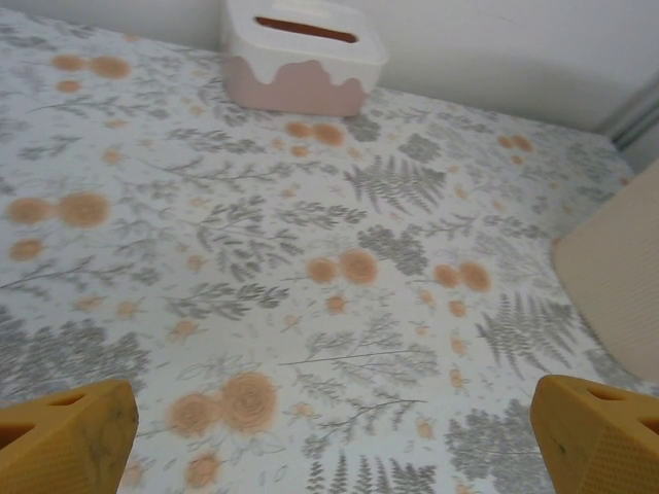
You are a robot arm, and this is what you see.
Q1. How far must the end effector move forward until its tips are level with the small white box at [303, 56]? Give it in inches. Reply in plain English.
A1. To be level with the small white box at [303, 56], the gripper must still advance 16.7 in.

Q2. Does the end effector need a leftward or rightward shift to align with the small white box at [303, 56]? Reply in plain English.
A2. In this image, the small white box at [303, 56] sits on the gripper's left.

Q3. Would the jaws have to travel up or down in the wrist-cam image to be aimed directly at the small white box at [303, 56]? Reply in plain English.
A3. To aim directly at the small white box at [303, 56], the end effector must shift, in its own camera frame, up.

